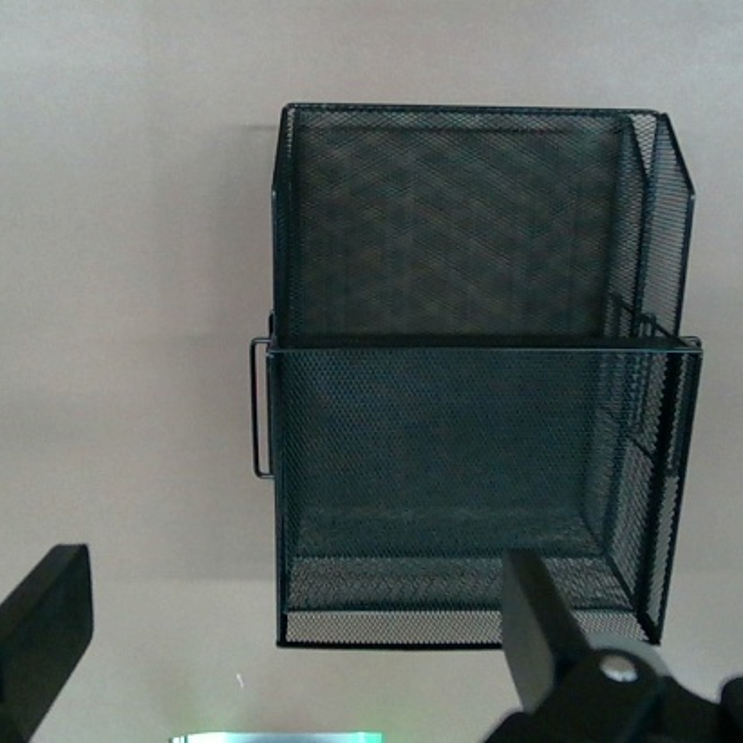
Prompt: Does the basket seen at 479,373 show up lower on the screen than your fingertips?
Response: no

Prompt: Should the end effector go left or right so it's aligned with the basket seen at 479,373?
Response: right

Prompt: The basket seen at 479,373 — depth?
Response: 55.1 cm

